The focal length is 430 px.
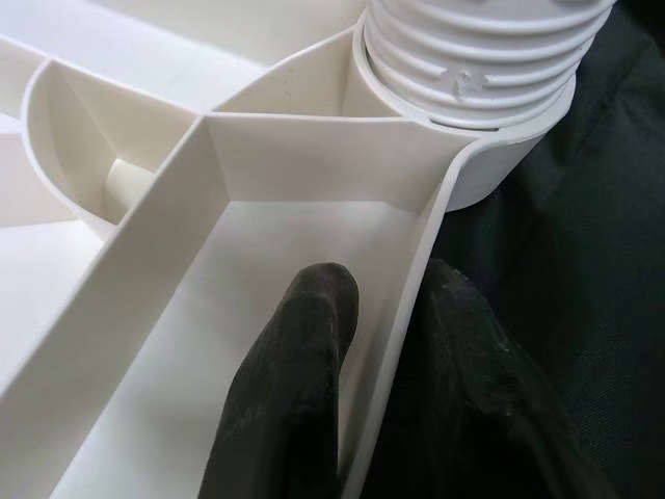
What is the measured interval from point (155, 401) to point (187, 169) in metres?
0.06

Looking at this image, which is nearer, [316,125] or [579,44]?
[579,44]

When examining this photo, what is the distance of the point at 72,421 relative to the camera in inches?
3.87

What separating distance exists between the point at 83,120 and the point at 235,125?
0.05 metres

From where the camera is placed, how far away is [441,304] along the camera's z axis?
0.07m

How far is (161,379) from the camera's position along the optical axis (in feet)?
0.38

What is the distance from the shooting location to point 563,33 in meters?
0.08

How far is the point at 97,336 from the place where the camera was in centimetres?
9.6

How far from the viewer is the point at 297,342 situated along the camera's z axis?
0.209ft

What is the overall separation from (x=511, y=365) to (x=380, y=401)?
0.067 feet

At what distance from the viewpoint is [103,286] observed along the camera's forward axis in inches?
3.64

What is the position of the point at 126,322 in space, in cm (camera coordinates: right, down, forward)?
(-5.3, 1.8, 10.6)

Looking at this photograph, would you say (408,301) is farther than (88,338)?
No

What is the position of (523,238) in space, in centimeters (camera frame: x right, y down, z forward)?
(5.7, -0.3, 12.8)

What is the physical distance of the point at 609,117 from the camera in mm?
152

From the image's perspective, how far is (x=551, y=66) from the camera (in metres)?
0.09

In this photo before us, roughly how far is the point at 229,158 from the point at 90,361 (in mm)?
64

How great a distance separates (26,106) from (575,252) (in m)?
0.17

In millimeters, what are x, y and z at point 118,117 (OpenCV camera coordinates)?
(-68, -41, 130)

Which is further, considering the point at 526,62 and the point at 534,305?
the point at 534,305

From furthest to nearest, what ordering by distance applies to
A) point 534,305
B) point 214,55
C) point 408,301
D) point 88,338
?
point 214,55 → point 534,305 → point 88,338 → point 408,301

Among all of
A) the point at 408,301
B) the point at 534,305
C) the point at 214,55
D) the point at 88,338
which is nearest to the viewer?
the point at 408,301
